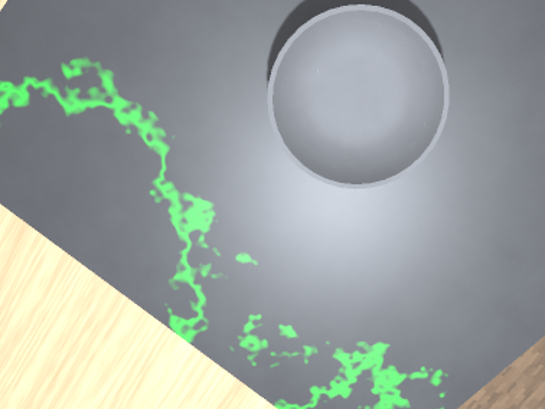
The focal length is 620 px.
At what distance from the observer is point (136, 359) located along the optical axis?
467mm

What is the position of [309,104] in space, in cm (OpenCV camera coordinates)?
(2.3, -6.2, 39.3)

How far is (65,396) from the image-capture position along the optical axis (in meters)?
0.482

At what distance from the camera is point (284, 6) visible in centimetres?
38.1

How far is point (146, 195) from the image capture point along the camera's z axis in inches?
16.74

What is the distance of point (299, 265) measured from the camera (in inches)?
17.05

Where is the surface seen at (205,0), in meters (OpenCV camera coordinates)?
(-0.039, -0.121, 0.384)

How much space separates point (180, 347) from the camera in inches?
18.15

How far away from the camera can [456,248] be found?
1.380 ft

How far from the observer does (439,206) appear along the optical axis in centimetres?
41.2
